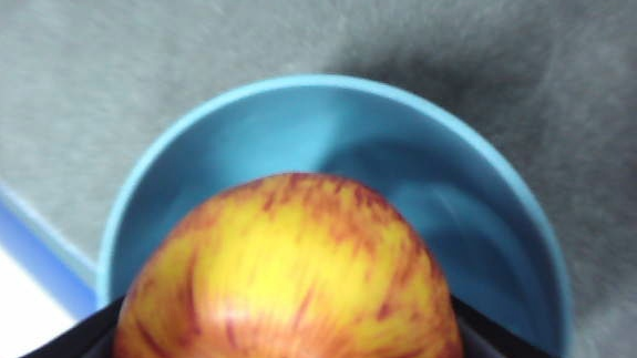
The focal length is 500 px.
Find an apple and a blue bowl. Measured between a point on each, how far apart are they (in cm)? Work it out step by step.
Apple: at (290, 306), depth ≈ 8.0 cm
Blue bowl: at (367, 131), depth ≈ 14.9 cm
Difference in the image plane ≈ 4.4 cm
Depth difference = 14.9 - 8.0 = 6.9 cm
Distance = √(difference in the image plane² + depth difference²) = √(4.4² + 6.9²) = 8.2 cm
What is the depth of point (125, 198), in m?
0.14
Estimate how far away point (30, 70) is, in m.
0.21
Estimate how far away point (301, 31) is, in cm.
17.5
